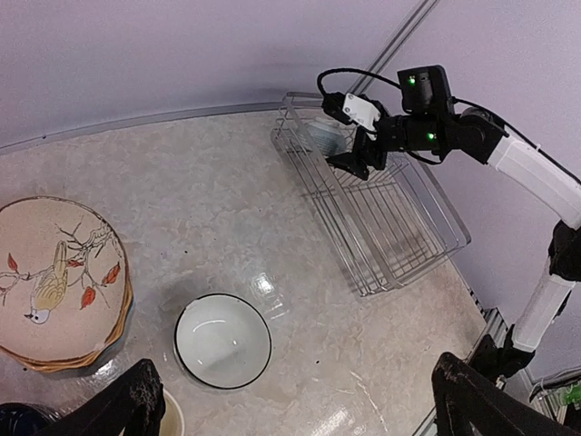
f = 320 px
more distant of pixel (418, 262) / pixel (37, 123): pixel (418, 262)
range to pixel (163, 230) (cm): 43.8
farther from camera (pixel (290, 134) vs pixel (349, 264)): pixel (290, 134)
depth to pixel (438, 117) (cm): 39.8
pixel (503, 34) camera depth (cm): 53.6
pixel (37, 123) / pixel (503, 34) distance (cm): 95.0
